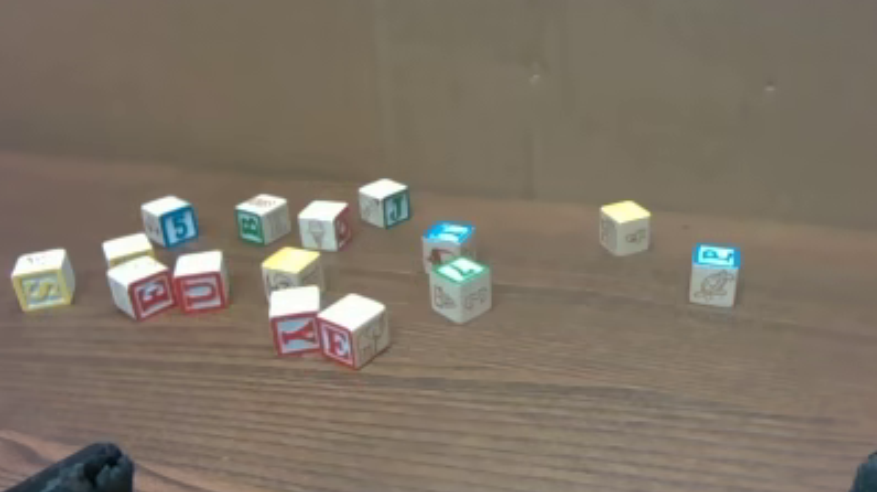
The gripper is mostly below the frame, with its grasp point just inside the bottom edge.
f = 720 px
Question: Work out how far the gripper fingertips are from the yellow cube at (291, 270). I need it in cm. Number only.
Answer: 40.9

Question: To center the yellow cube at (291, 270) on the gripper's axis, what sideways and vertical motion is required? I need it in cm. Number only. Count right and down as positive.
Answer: -14.7, 15.6

